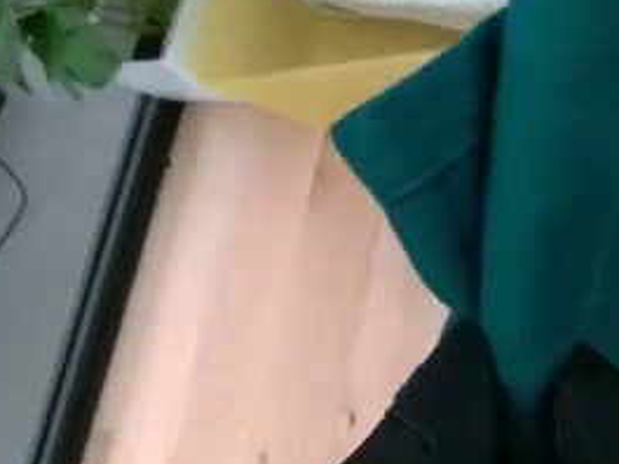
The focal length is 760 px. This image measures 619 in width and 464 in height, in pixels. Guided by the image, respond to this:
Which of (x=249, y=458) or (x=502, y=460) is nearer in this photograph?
(x=502, y=460)

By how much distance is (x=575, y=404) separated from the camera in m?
0.075

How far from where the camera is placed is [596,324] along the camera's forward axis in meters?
0.098

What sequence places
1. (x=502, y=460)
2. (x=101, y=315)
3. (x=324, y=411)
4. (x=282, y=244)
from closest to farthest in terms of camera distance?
1. (x=502, y=460)
2. (x=324, y=411)
3. (x=282, y=244)
4. (x=101, y=315)

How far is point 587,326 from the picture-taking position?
9.5 cm

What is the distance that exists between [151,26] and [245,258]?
0.125 metres

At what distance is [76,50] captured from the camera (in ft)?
1.143

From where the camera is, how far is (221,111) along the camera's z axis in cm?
43.7

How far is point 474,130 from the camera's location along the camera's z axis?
0.296 ft

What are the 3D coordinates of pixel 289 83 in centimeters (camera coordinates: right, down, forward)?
(-0.7, -6.3, 32.6)

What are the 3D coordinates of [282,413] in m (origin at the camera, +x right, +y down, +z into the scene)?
(-0.011, 0.083, 0.354)

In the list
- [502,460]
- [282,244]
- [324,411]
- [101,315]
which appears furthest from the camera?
[101,315]

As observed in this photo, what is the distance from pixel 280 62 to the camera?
0.388 m

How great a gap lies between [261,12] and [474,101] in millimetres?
315

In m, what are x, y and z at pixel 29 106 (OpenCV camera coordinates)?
(-0.792, -0.363, 2.319)

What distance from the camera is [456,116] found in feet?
0.297

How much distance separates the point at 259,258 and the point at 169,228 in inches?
2.82

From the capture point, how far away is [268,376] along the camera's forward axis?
36.5cm

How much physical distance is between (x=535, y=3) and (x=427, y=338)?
245 mm

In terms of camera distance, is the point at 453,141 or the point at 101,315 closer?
the point at 453,141

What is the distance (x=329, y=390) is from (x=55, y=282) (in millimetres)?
1773

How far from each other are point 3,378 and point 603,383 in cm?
212.1

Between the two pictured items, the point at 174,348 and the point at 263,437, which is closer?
the point at 263,437
